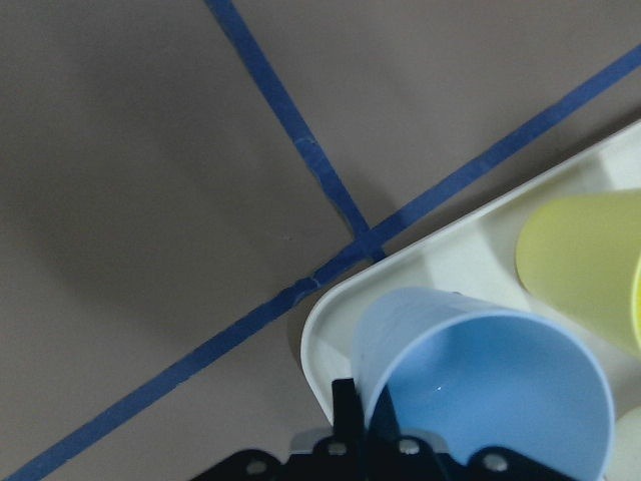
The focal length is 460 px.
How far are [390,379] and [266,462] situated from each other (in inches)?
4.49

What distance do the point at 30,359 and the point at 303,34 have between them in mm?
186

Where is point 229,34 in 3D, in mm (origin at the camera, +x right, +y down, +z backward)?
(-40, -90, -201)

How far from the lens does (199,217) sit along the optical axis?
0.208 meters

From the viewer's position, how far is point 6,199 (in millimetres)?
190

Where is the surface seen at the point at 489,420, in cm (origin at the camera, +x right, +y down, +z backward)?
(6.6, 7.1, -18.4)

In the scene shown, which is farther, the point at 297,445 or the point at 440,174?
the point at 440,174

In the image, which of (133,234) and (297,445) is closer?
(297,445)

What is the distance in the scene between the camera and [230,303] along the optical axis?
216mm

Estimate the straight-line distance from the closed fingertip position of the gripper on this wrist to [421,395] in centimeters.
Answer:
6.4

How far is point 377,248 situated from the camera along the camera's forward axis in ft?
0.751

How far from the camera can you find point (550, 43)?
23.4 centimetres

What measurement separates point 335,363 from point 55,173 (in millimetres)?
151

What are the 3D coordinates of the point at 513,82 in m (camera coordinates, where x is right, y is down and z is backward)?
(0.095, -0.080, -0.233)

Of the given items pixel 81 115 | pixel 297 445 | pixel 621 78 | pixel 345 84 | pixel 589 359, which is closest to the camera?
pixel 297 445

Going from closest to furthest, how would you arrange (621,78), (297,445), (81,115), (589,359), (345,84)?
1. (297,445)
2. (589,359)
3. (81,115)
4. (345,84)
5. (621,78)

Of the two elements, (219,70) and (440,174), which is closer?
(219,70)

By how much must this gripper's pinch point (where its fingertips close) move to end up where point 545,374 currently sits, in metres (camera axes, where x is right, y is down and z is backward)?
(0.068, -0.010, -0.008)

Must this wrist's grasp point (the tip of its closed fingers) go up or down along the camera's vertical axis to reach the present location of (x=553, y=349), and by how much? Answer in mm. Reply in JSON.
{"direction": "up", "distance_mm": 20}

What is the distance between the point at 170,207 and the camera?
0.205m

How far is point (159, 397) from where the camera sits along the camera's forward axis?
214 mm

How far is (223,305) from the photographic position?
0.707ft

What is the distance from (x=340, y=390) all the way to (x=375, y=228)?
0.097 m

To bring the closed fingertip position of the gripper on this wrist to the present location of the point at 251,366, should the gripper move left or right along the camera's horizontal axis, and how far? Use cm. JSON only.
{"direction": "left", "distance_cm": 4.6}

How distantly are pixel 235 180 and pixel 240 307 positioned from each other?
0.192 feet

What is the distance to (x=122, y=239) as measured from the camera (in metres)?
0.202
